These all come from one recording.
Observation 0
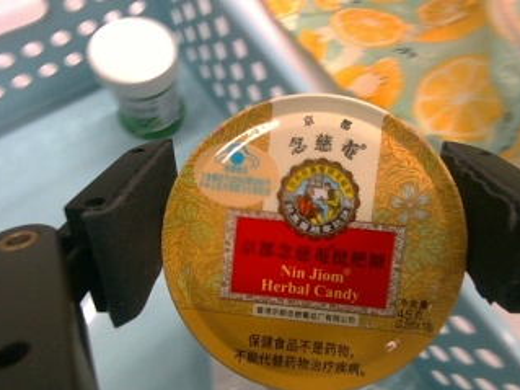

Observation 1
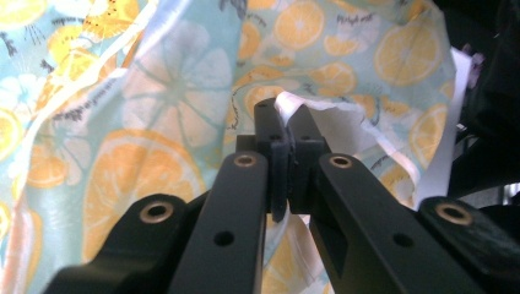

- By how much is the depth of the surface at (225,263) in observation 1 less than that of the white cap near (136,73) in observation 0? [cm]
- 12.2 cm
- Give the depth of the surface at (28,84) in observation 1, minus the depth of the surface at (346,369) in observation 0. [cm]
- 14.2 cm
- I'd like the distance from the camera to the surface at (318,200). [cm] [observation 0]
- approximately 7.1 cm
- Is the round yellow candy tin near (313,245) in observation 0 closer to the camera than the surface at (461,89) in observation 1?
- yes
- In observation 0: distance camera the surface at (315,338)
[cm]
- approximately 7.4 cm
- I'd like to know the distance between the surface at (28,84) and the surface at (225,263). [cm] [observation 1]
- approximately 25.8 cm
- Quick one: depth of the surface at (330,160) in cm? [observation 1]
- approximately 7.8 cm
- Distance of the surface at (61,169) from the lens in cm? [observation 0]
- approximately 20.8 cm
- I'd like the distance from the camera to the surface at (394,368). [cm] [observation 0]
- approximately 7.3 cm
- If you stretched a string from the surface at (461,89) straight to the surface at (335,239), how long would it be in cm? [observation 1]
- approximately 38.4 cm
